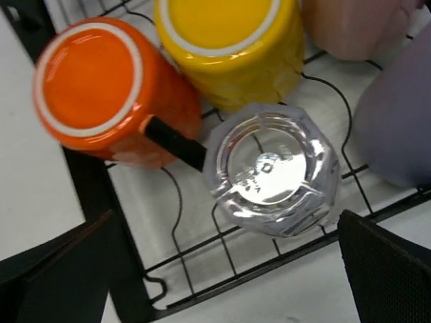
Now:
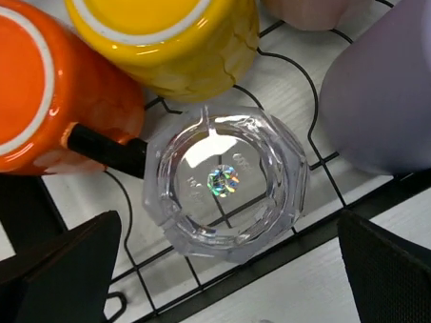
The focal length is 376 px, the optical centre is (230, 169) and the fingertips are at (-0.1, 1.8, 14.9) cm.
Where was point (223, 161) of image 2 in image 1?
[269, 150]
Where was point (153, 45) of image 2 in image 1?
[219, 57]
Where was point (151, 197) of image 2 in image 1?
[209, 175]
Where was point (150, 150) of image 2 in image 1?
[212, 137]
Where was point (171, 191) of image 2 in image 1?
[225, 171]
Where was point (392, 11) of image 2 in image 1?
[414, 37]
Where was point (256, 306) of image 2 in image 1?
[284, 302]
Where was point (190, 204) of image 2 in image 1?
[240, 182]
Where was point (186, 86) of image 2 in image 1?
[239, 95]
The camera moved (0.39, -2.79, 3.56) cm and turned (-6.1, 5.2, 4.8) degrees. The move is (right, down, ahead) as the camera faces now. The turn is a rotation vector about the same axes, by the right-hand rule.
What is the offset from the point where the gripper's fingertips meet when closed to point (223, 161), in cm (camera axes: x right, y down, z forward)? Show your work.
Match in image 1: (269, 150)
Lens distortion: small
Corrected for the turn = (269, 150) rotated by (6.1, -5.2, -4.8) degrees = (232, 108)
Shift in y = 108 − 161 = -53 px
Pixels from centre = 108 − 169 = -61 px
Depth = (focal length × move down − pixels from centre × move ahead) ÷ shift = (376 × (-2.79) − (-61) × 3.56) ÷ (-53) = (-1049.04 − (-217.16)) ÷ (-53) = -831.88 ÷ (-53) = 15.7 cm
Right of the camera = (x − centre x) × depth ÷ focal length = (223 − 230) × 15.7 ÷ 376 = -0.3 cm
Down from the camera = (y − centre y) × depth ÷ focal length = (161 − 169) × 15.7 ÷ 376 = -0.3 cm
From the fingertips = (right, down, depth) − fingertips = (-0.3, -0.3, 15.7) − (-0.1, 1.8, 14.9) = (-0.2, -2.1, 0.8) cm
Between the fingers? no
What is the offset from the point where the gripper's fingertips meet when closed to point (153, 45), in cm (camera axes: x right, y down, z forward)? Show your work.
Match in image 1: (219, 57)
Lens distortion: small
Corrected for the turn = (219, 57) rotated by (6.1, -5.2, -4.8) degrees = (172, 14)
Shift in y = 14 − 45 = -31 px
Pixels from centre = 14 − 169 = -155 px
Depth = (focal length × move down − pixels from centre × move ahead) ÷ shift = (376 × (-2.79) − (-155) × 3.56) ÷ (-31) = (-1049.04 − (-551.8)) ÷ (-31) = -497.24 ÷ (-31) = 16.0 cm
Right of the camera = (x − centre x) × depth ÷ focal length = (153 − 230) × 16.0 ÷ 376 = -3.3 cm
Down from the camera = (y − centre y) × depth ÷ focal length = (45 − 169) × 16.0 ÷ 376 = -5.3 cm
From the fingertips = (right, down, depth) − fingertips = (-3.3, -5.3, 16.0) − (-0.1, 1.8, 14.9) = (-3.2, -7.1, 1.1) cm
Between the fingers? no
